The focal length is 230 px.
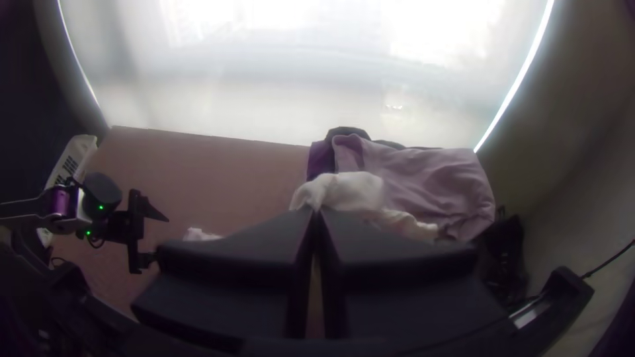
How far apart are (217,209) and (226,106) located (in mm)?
382

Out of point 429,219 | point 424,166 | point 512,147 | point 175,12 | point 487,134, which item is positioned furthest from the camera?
point 487,134

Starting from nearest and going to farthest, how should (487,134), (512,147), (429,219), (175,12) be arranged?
(429,219) < (175,12) < (512,147) < (487,134)

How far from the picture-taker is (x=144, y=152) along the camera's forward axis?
60.9cm

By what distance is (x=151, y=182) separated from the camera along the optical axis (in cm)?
54.2

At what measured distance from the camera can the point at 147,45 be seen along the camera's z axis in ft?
1.836

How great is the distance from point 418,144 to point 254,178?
568mm

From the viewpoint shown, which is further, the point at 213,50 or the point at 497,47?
the point at 213,50

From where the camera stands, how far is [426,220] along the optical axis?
0.327 metres

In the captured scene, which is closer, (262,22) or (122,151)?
(262,22)

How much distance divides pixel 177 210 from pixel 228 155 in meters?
0.216

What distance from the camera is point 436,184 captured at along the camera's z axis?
35.5 cm

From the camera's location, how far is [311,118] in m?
0.732

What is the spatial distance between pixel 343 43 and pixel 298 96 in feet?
0.706

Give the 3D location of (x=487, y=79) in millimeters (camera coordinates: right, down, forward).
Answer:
(508, -219, 519)

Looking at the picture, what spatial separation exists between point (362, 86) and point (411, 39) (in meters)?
0.197

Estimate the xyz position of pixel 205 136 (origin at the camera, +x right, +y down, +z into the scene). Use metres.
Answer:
(-0.360, -0.048, 0.663)

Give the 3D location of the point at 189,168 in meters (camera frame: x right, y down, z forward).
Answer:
(-0.371, 0.050, 0.580)

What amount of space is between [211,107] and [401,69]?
63.8cm

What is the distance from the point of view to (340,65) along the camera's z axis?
1.914 feet

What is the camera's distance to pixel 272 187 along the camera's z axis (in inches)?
22.03

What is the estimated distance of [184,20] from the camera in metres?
0.502

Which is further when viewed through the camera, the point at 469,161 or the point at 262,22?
the point at 262,22
